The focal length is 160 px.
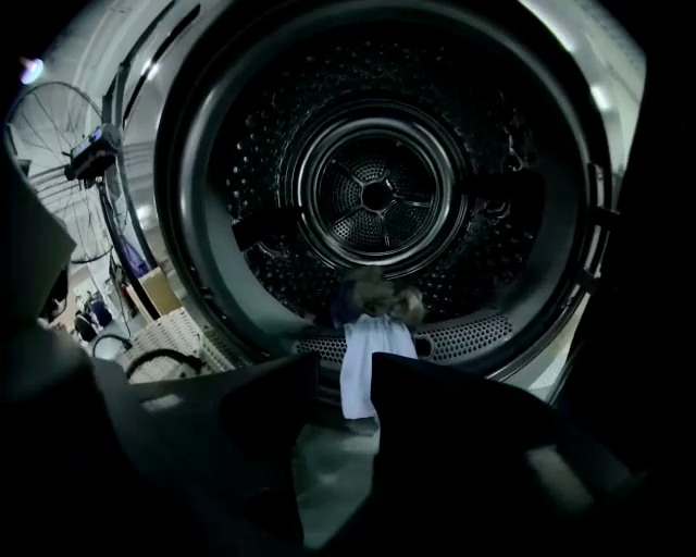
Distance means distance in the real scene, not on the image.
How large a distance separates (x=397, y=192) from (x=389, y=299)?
35.5 centimetres

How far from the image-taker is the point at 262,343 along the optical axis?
0.626 feet

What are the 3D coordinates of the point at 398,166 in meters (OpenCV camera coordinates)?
(0.173, -0.350, 0.460)

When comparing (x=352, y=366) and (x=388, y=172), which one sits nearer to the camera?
(x=352, y=366)

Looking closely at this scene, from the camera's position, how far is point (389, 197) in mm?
502

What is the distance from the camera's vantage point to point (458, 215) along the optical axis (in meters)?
0.459

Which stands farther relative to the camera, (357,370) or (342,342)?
(342,342)

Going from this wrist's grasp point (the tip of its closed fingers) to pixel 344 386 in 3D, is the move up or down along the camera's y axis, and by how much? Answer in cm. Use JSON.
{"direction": "down", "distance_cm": 9.2}

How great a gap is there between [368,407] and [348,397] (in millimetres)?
30

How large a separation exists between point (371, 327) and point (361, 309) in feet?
0.531

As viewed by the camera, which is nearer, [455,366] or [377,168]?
[455,366]

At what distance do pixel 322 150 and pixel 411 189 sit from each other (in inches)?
12.41

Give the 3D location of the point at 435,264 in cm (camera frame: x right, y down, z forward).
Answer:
(31.5, -3.6, 52.9)

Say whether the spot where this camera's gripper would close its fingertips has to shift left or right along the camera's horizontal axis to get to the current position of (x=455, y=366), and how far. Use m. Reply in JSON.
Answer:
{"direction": "right", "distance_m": 0.152}

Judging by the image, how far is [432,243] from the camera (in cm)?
52.8

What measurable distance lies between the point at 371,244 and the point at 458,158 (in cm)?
40.2

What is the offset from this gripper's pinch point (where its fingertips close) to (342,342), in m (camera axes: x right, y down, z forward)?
(0.003, 0.042, 0.116)

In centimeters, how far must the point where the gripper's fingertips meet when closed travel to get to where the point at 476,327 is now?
19.4

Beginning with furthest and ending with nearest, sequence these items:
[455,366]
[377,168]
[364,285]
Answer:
[377,168] > [364,285] > [455,366]

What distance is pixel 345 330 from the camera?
233 millimetres

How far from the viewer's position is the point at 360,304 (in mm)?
386

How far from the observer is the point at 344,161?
47.5 cm

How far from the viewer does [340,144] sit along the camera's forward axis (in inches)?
17.49

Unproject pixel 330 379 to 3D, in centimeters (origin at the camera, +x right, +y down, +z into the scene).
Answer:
(-2.2, 15.2, 21.5)

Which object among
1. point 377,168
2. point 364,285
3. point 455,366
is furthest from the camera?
point 377,168

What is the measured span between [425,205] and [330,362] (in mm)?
537

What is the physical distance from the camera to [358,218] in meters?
0.544
